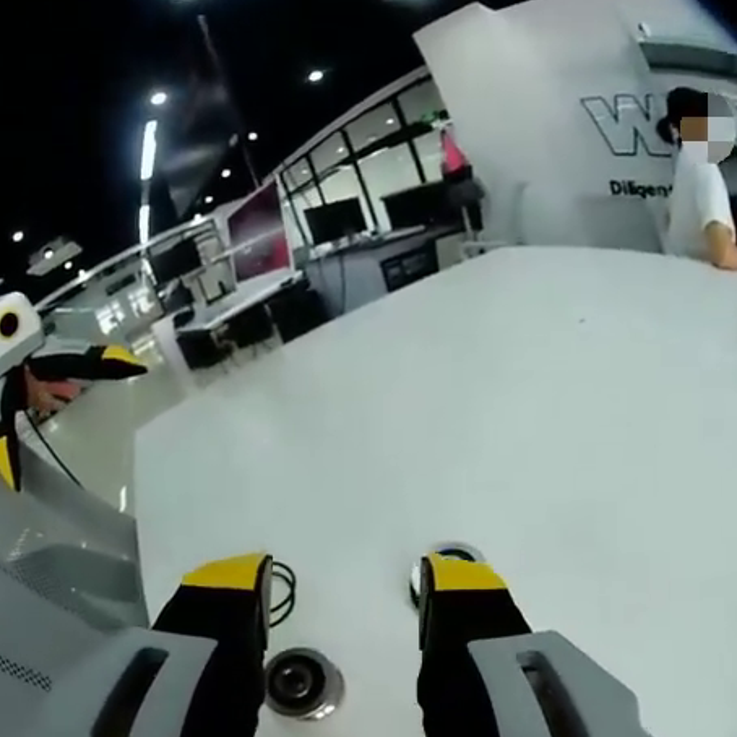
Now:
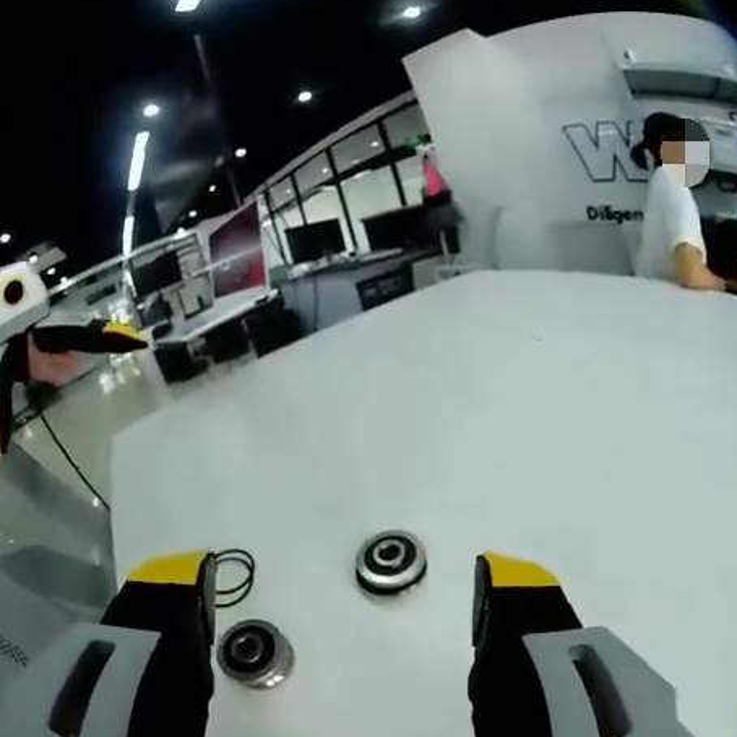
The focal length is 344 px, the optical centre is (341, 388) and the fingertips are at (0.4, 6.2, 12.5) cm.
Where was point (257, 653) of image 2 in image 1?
[305, 687]
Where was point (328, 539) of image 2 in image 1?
[374, 549]
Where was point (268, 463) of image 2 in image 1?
[301, 460]
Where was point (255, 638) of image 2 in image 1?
[302, 670]
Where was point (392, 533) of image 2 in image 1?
[446, 545]
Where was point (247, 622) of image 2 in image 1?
[293, 651]
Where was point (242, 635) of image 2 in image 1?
[288, 666]
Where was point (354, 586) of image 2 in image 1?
[408, 604]
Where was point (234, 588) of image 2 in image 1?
[277, 606]
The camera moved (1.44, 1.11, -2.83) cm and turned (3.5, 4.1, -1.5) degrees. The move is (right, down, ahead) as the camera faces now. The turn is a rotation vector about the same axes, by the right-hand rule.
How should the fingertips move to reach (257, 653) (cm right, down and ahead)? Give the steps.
Same point in image 1: (305, 687)
Lens distortion: too large to triangulate
Depth: about 13.7 cm
Right of the camera: about -4.4 cm
Down from the camera: about 13.9 cm
Offset = (right, down, depth) - fingertips = (-4.4, 13.9, 13.7) - (0.4, 6.2, 12.5) = (-4.8, 7.7, 1.2) cm
Would the fingertips close on that exact spot? no
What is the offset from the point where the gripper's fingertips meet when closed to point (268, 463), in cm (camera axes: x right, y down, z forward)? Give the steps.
Same point in image 1: (301, 460)
Lens distortion: small
With the camera's turn undone = (301, 460) rotated by (-3.5, -4.1, 1.5) degrees = (273, 482)
Disparity in y = 482 - 463 = 19 px
Pixels from centre = 482 - 388 = 94 px
Depth = (focal length * move down - pixels from centre * move ahead) / disparity = (344 * 1.11 - 94 * (-2.83)) / 19 = (381.84 - (-266.02)) / 19 = 647.86 / 19 = 34.1 cm
Right of the camera: about -7.4 cm
Down from the camera: about 7.7 cm
Offset = (right, down, depth) - fingertips = (-7.4, 7.7, 34.1) - (0.4, 6.2, 12.5) = (-7.8, 1.5, 21.6) cm
Would the fingertips close on that exact spot? no
